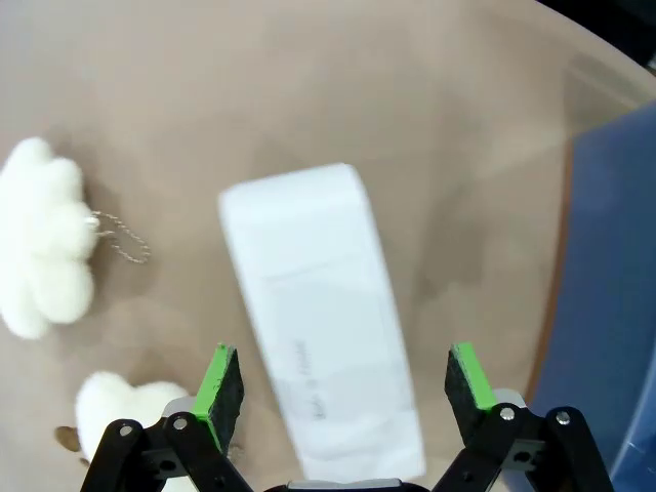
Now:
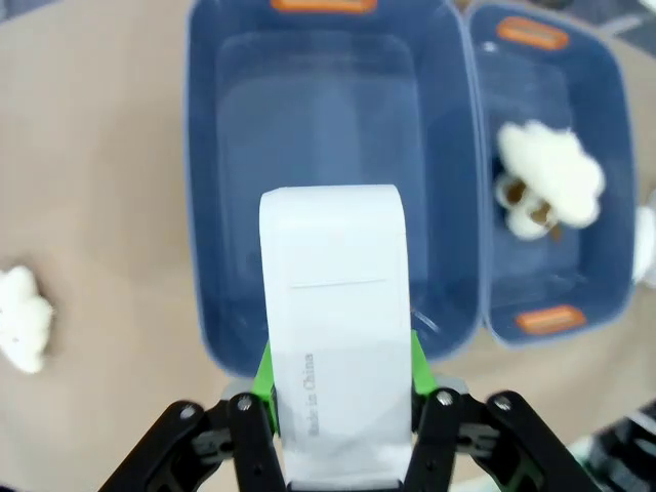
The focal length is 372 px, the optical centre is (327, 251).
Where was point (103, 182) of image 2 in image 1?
hidden
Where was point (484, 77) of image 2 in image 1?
out of view
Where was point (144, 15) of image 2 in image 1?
[465, 22]
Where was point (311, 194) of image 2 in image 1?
moved
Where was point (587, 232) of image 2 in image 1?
out of view
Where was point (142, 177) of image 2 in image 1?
[449, 286]
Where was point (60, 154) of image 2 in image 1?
hidden
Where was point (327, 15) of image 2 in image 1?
out of view
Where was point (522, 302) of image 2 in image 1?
out of view
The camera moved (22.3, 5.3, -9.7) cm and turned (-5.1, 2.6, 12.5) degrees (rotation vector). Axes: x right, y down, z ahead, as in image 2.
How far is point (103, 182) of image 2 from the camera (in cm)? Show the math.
Match in image 1: hidden, so can't triangulate
Depth by eye: about 29.2 cm
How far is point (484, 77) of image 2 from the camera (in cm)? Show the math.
Match in image 1: out of view, so can't triangulate
Depth by eye: about 32.4 cm
